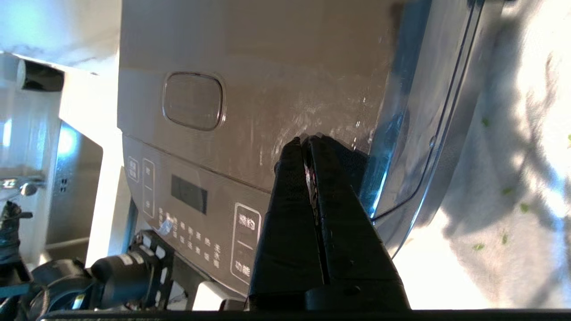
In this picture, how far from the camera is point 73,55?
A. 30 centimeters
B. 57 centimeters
B
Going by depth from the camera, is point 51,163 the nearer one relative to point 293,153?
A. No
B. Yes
A
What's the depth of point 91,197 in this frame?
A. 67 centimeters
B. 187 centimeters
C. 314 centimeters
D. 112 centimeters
D
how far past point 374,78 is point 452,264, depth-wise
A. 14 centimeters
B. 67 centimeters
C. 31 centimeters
A
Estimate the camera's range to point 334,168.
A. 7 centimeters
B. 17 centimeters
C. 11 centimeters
C
